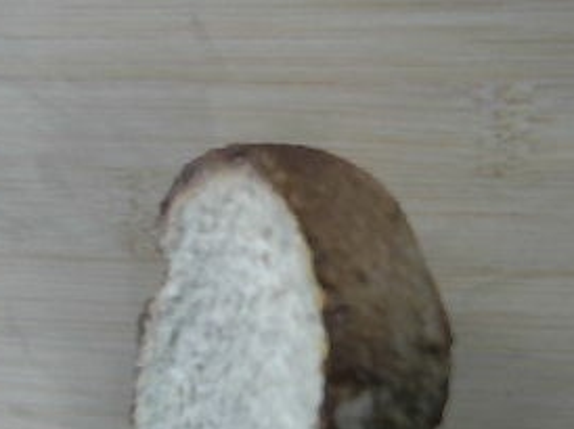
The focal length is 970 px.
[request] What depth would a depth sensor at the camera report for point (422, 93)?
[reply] 20 centimeters
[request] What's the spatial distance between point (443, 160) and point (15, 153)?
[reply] 9 centimeters
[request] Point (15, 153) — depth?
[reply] 21 centimeters
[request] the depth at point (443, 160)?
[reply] 20 centimeters
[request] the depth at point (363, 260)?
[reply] 14 centimeters
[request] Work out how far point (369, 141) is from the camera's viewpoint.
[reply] 20 centimeters
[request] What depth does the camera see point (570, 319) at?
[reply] 21 centimeters
